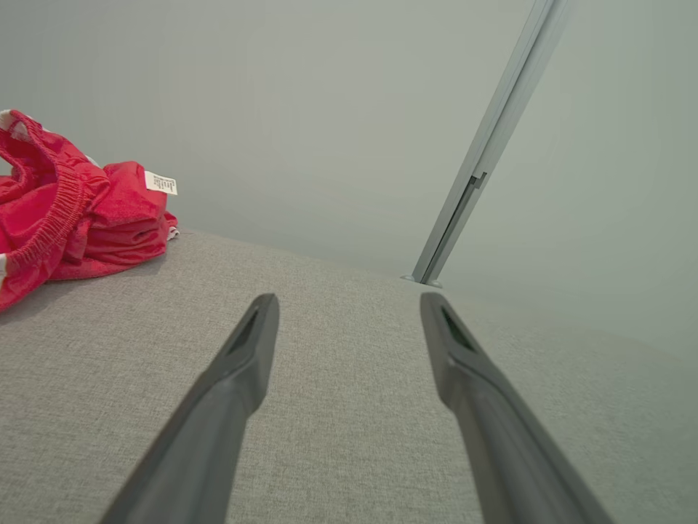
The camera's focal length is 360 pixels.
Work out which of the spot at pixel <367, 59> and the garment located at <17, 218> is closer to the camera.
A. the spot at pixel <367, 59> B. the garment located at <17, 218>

B. the garment located at <17, 218>

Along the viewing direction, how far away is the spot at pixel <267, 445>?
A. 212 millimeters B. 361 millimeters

A. 212 millimeters

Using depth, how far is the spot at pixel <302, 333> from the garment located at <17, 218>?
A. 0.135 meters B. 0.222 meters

B. 0.222 meters

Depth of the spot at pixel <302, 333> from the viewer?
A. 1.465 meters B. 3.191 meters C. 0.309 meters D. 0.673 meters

C. 0.309 meters

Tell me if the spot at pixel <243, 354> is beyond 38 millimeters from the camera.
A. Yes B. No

A. Yes

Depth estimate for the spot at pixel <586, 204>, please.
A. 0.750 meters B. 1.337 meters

A. 0.750 meters

